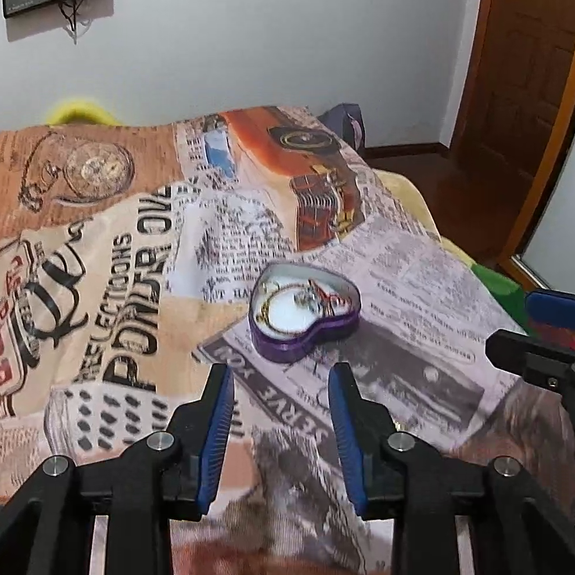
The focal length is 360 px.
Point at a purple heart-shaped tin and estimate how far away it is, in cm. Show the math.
Position in the image: (302, 306)
Edge pixels: (249, 309), (358, 319)
Apparent span = sqrt((358 - 249)**2 + (319 - 309)**2) = 109 px
Physical span ~ 9.6 cm
Distance from the camera = focal length * physical span / apparent span = 360 * 9.6 / 109 = 31.7 cm
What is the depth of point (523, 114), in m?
1.400
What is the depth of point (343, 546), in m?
0.164
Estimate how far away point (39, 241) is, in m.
0.412
